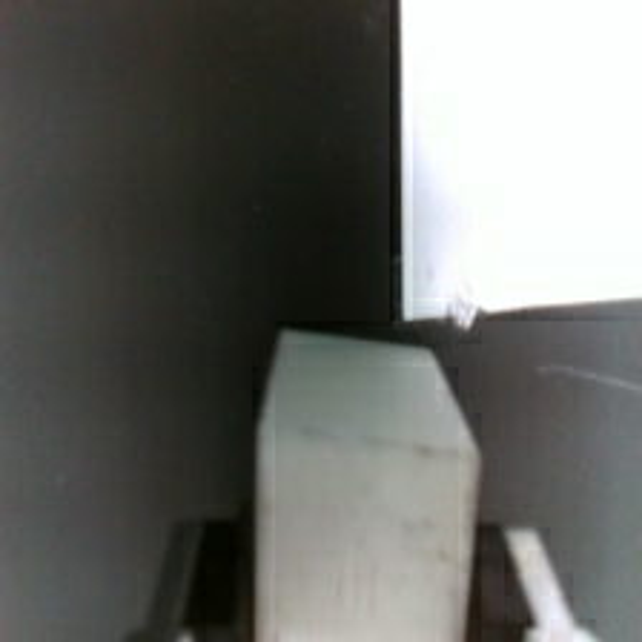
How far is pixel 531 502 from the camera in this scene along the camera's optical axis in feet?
0.32

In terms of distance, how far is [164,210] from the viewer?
9.1 centimetres

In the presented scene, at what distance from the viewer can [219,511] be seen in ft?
0.32

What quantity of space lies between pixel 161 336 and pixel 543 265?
7.8 centimetres

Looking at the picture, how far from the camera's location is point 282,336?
0.306 feet

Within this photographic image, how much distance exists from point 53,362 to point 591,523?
0.380 ft

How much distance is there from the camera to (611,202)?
0.291ft

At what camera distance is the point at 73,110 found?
89 mm

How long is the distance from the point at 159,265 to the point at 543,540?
0.09 m

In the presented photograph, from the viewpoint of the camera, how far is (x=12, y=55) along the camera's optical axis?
0.09 meters

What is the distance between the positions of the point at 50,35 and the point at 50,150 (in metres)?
0.01

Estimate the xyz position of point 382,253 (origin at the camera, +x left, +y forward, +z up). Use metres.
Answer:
(-0.012, 0.091, 0.007)

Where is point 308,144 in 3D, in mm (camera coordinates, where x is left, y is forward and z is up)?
(3, 89, 19)

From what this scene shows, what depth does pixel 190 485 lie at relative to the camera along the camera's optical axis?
0.10 metres

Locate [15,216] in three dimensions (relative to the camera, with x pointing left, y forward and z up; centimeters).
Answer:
(6.3, 9.2, 1.1)

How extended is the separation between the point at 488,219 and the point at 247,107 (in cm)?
4.9

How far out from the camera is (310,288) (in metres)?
0.09
